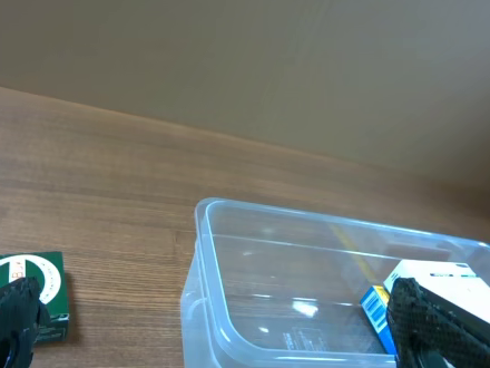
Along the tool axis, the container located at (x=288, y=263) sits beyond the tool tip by 18.7 centimeters.
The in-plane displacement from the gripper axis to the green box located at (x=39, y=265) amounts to 13.1 centimeters to the left and 11.0 centimeters down.
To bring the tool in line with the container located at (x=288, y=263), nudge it right.
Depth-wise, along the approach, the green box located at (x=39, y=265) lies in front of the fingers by 13.5 centimeters.
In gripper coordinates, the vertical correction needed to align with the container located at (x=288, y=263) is 15.1 centimeters down.
